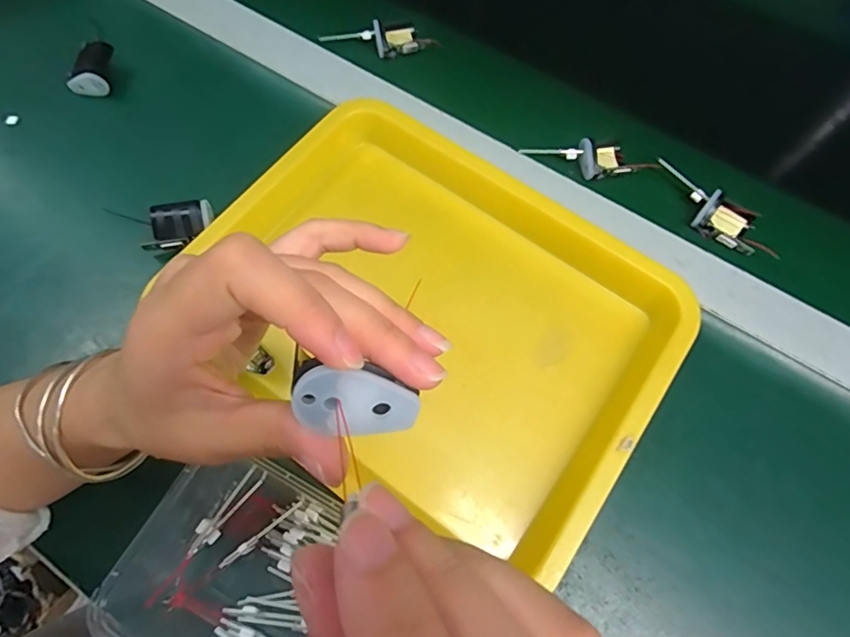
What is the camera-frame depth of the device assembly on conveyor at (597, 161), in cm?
43.3
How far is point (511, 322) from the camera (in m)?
0.35
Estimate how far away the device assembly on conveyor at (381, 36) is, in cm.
48.4
